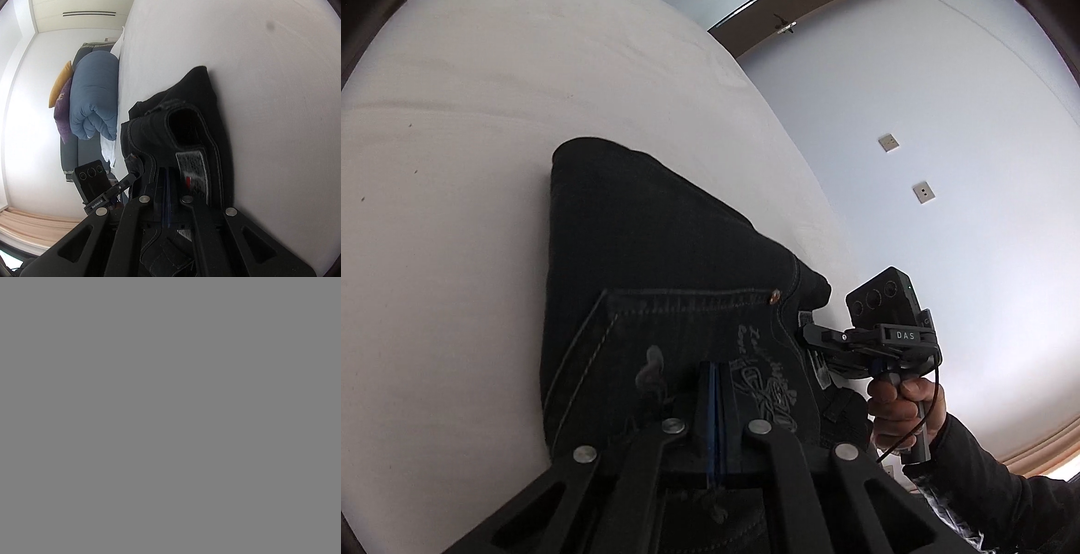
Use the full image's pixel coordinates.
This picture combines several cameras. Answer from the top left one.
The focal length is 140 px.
From the camera's point of view, is the woven label at x=195, y=171 or the white bed at x=273, y=103 farther away? woven label
From where this photo was taken, how far away is pixel x=65, y=157, in m? No need to be exact. Leave out the unit. 1.54
Of the two, pixel x=95, y=149 and pixel x=80, y=113, which one is farther back? pixel x=95, y=149
how far the woven label at x=195, y=171 from the white bed at x=273, y=103
[m] No need to be exact. Leave out the unit. 0.08
From where the camera sits, does pixel x=106, y=45 lie nearer than pixel x=247, y=177? Yes or no? No.
At what distance from the camera does pixel x=251, y=158 appear, in m? No need to be exact. Leave out the unit. 0.08
What depth would a depth sensor at the camera report for pixel x=254, y=71, in m? No need to be exact. Leave out the unit. 0.07
I'd like to know the distance between pixel x=80, y=113 and pixel x=251, y=158. [m] No need to be exact. Leave out the unit. 1.01
